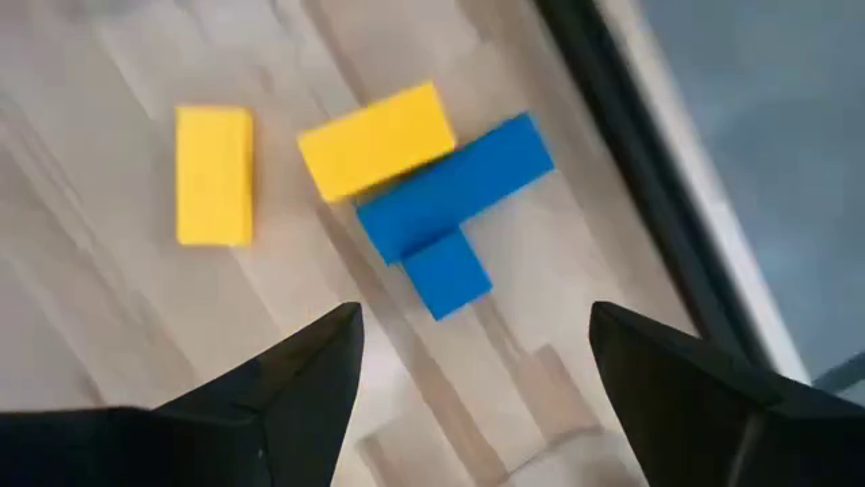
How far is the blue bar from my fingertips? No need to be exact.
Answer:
Measured at the fingertips, my distance to the blue bar is 0.10 m.
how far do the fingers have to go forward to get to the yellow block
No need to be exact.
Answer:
In the pointing direction, the distance still to close between the jaws and the yellow block is 0.09 m.
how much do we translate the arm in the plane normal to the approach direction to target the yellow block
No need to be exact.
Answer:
The planar move that aligns the end effector with the yellow block is 0.04 m to the left and 0.03 m up.
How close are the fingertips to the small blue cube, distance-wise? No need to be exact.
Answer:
Measured from the fingertips, the small blue cube is 0.08 m away.
